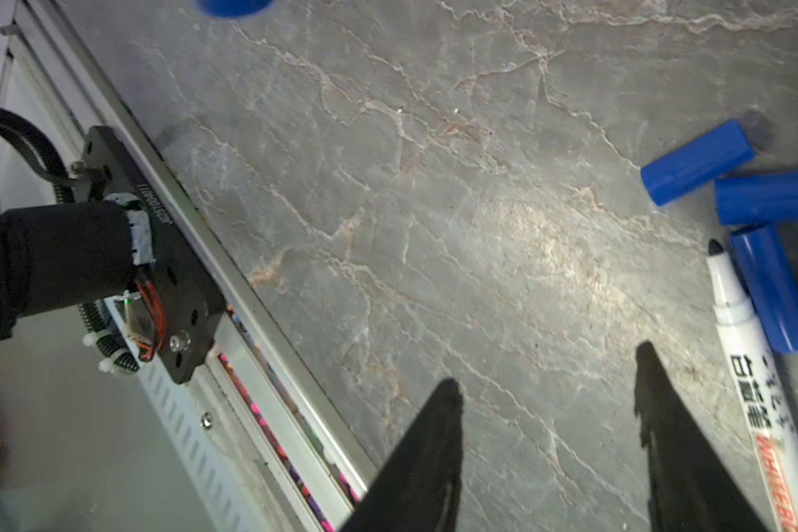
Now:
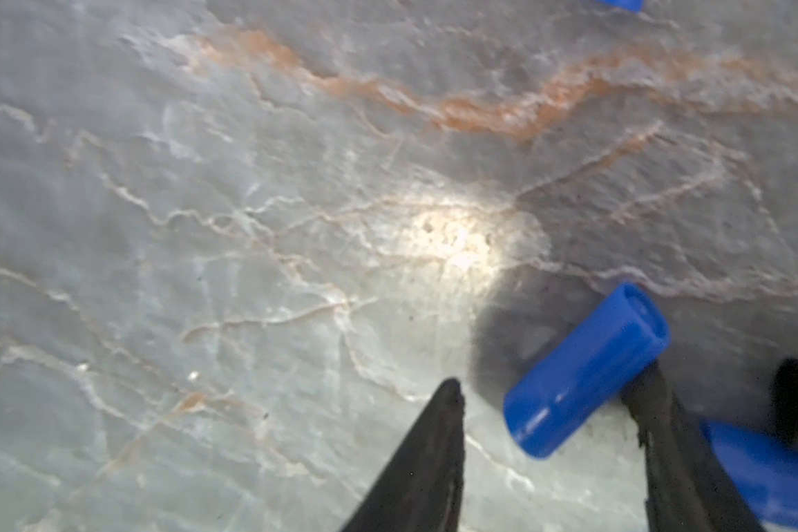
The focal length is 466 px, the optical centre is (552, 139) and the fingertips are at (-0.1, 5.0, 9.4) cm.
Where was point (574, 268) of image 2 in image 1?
[679, 19]
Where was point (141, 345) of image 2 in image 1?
[432, 94]
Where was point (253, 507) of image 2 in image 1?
[472, 199]
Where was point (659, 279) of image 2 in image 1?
[731, 20]
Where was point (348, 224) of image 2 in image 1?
[555, 7]
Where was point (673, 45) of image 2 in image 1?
out of view
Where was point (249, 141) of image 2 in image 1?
out of view
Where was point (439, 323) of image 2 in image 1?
[597, 63]
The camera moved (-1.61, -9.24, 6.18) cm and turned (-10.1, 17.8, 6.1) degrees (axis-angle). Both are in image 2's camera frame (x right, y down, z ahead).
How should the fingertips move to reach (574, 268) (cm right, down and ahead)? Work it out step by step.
Match in image 1: (679, 19)
Lens distortion: small
With the camera's turn undone = (679, 19) rotated by (10.1, -17.8, -6.1) degrees = (516, -74)
Shift in y = -74 − 268 = -342 px
Pixels from centre = -74 − 139 = -213 px
Depth = (focal length × move down − pixels from centre × move ahead) ÷ shift = (466 × (-9.24) − (-213) × 6.18) ÷ (-342) = (-4305.84 − (-1316.34)) ÷ (-342) = -2989.5 ÷ (-342) = 8.7 cm
Right of the camera = (x − centre x) × depth ÷ focal length = (574 − 552) × 8.7 ÷ 466 = 0.4 cm
Down from the camera = (y − centre y) × depth ÷ focal length = (268 − 139) × 8.7 ÷ 466 = 2.4 cm
Offset = (right, down, depth) − fingertips = (0.4, 2.4, 8.7) − (-0.1, 5.0, 9.4) = (0.5, -2.6, -0.7) cm
Between the fingers? no
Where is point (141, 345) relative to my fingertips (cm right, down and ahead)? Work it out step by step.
Match in image 1: (432, 94)
Lens distortion: small
With the camera's turn undone = (432, 94) rotated by (10.1, -17.8, -6.1) degrees = (240, 19)
Shift in y = 19 − 345 = -326 px
Pixels from centre = 19 − 139 = -120 px
Depth = (focal length × move down − pixels from centre × move ahead) ÷ shift = (466 × (-9.24) − (-120) × 6.18) ÷ (-326) = (-4305.84 − (-741.6)) ÷ (-326) = -3564.24 ÷ (-326) = 10.9 cm
Right of the camera ≈ -9.7 cm
Down from the camera ≈ 4.6 cm
Offset = (right, down, depth) − fingertips = (-9.7, 4.6, 10.9) − (-0.1, 5.0, 9.4) = (-9.6, -0.4, 1.5) cm
Between the fingers? no
